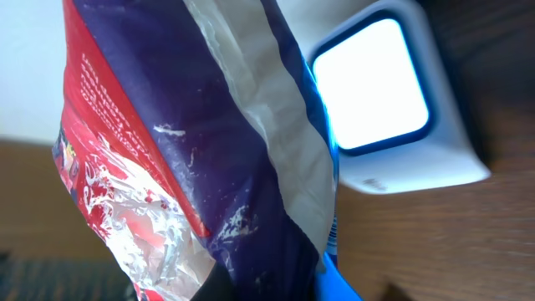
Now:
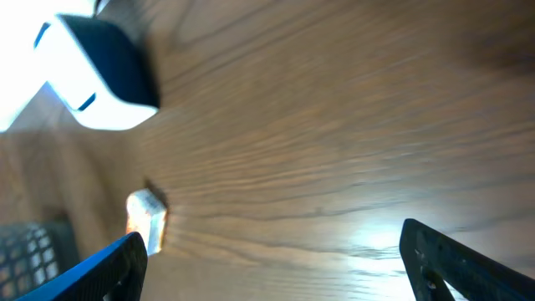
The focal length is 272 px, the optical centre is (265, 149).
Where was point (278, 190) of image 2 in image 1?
out of view
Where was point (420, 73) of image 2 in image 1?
out of view
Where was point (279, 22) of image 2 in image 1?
out of view
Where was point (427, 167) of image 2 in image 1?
out of view
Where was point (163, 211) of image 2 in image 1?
out of view
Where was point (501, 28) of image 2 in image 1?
out of view
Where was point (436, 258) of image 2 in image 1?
on the gripper
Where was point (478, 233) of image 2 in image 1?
out of view
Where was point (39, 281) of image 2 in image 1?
out of view
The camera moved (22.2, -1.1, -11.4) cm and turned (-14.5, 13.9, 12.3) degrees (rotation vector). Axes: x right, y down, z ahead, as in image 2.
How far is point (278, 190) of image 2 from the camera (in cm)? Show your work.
Same point in image 1: out of view, so can't triangulate
Depth by eye ≈ 24.1 cm
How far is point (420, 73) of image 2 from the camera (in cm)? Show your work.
Same point in image 1: out of view, so can't triangulate
Depth by eye ≈ 16.3 cm
